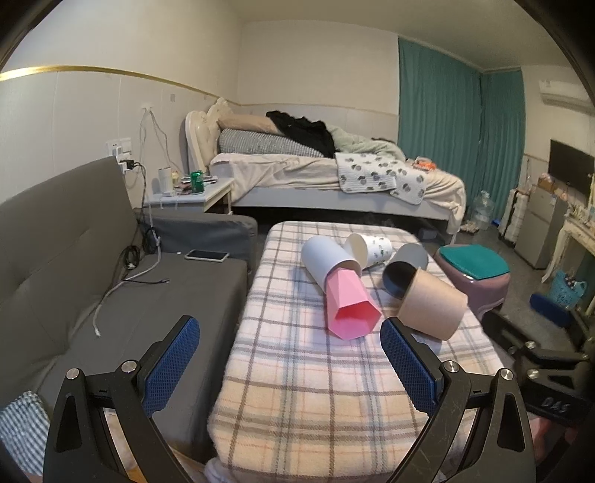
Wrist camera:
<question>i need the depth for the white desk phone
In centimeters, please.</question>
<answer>This image doesn't seem to have a white desk phone in it.</answer>
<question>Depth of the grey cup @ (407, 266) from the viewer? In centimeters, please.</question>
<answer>33.6 cm</answer>
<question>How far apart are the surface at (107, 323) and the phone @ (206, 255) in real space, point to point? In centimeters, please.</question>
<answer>45.7 cm</answer>
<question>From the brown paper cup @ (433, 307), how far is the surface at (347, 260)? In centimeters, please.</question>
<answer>14.5 cm</answer>
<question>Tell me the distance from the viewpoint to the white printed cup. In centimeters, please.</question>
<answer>40.3 cm</answer>
